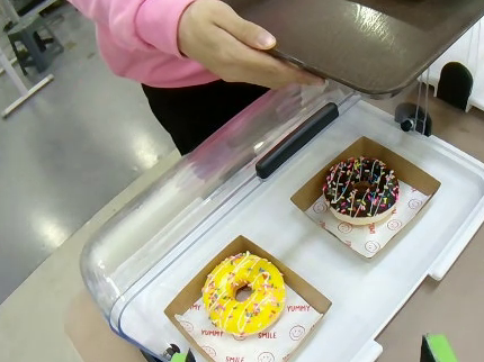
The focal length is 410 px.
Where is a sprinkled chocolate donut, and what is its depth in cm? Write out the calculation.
Pixel: (359, 188)
Endpoints: (323, 190), (397, 190)
Apparent size = 397 − 323 = 74 px
Actual size ≈ 9.0 cm
Distance = focal length × actual size ÷ apparent size = 410 × 9.0 ÷ 74 = 49.9 cm
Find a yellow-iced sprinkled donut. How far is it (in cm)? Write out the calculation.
Pixel: (249, 317)
Endpoints: (208, 310), (282, 278)
Apparent size = √((282 − 208)² + (310 − 278)²) = 81 px
Actual size ≈ 8.9 cm
Distance = focal length × actual size ÷ apparent size = 410 × 8.9 ÷ 81 = 45.0 cm
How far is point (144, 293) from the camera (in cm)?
47.5
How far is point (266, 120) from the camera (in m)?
0.356
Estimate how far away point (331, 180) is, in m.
0.496
